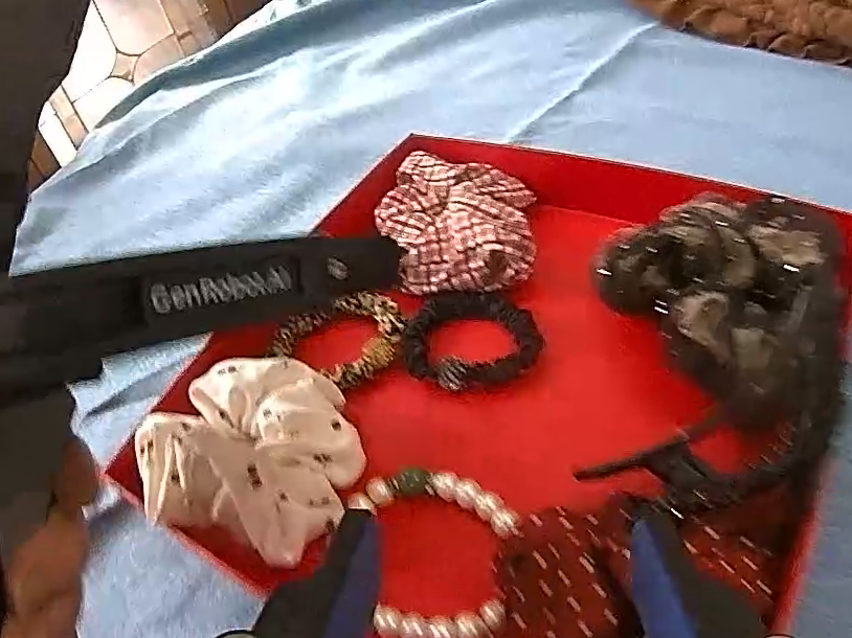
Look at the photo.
open gripper how much for the red checked scrunchie at (460, 223)? (in cm) Roughly 7.0 centimetres.
Where along the depth axis is the red checked scrunchie at (460, 223), counting from the camera? (in cm) 27.2 centimetres, roughly.
How much distance lies between the red checked scrunchie at (460, 223) and the tray at (605, 393), point to point? (in cm) About 9.6 centimetres, straight-line.
